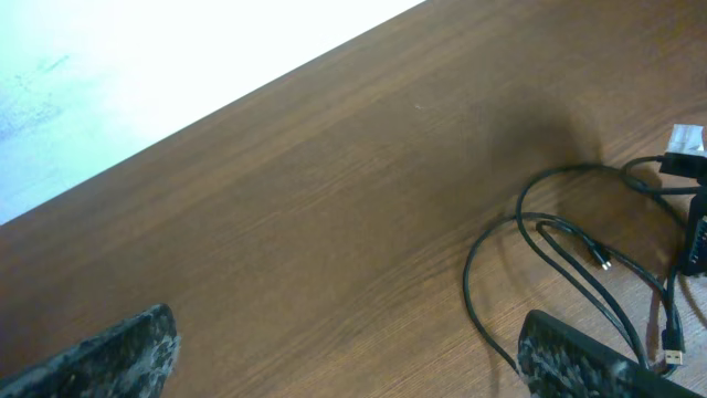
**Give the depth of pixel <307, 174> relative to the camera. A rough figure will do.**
50 centimeters

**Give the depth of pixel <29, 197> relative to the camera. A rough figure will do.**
54 centimeters

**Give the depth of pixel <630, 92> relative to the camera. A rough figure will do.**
48 centimeters

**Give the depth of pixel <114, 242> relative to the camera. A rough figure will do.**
50 centimeters

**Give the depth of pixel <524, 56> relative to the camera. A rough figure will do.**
54 centimeters

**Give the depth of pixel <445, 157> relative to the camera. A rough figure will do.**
48 centimeters

